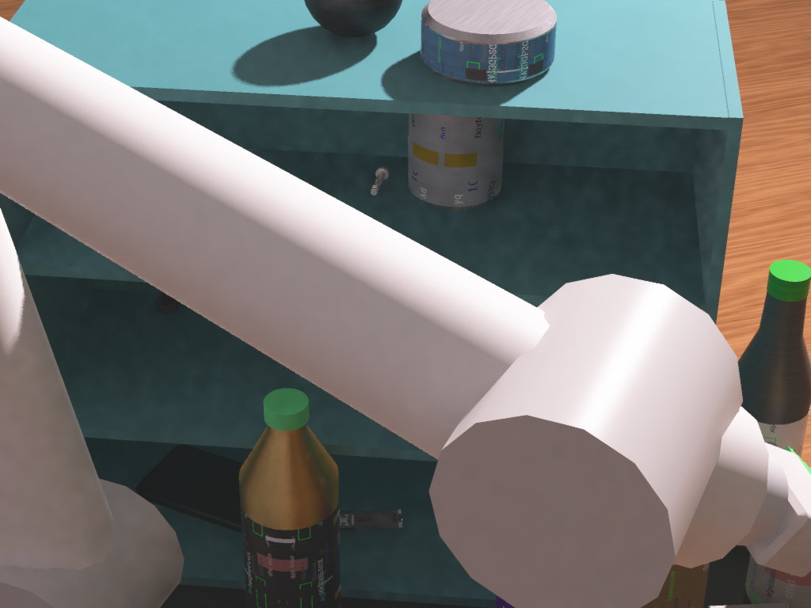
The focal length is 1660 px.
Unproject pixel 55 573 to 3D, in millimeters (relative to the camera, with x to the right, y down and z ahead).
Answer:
(-220, 169, 1039)

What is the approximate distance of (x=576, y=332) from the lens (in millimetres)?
684

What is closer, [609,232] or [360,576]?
[609,232]

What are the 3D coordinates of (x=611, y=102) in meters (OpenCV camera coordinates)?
(0.125, -0.123, 1.007)

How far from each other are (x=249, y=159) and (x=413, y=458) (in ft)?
1.39

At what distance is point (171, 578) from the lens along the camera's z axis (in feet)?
3.65

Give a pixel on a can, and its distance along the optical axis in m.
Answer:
(488,40), 1.004 m

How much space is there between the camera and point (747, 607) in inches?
45.22

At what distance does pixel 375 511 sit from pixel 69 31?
439 mm

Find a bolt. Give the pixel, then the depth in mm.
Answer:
(381, 176), 1190 mm

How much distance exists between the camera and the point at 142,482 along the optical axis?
1.32 metres

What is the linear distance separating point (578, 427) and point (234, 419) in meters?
0.58

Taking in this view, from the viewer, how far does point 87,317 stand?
128.9 centimetres

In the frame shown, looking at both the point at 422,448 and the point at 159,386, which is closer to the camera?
the point at 422,448

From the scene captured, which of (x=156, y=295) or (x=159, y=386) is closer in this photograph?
(x=159, y=386)

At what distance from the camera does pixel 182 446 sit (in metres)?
1.36

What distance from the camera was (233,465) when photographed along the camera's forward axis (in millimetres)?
1338

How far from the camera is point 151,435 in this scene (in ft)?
3.83

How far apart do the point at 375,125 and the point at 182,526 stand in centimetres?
34.7
